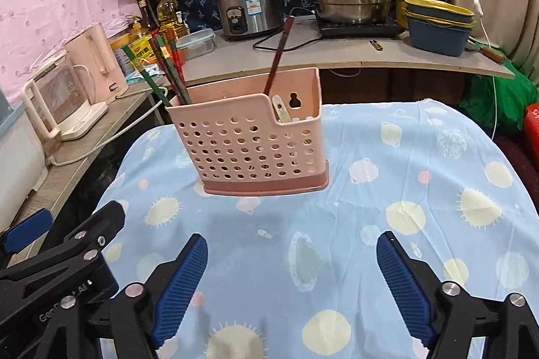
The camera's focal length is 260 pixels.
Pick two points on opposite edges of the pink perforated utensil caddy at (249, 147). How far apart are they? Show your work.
Actual size ≈ 15.9 cm
Edges: (241, 77), (255, 195)
Size in pixels = √((255 - 241)² + (195 - 77)²) = 119 px
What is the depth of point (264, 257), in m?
0.282
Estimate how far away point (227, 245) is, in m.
0.301
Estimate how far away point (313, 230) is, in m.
0.298
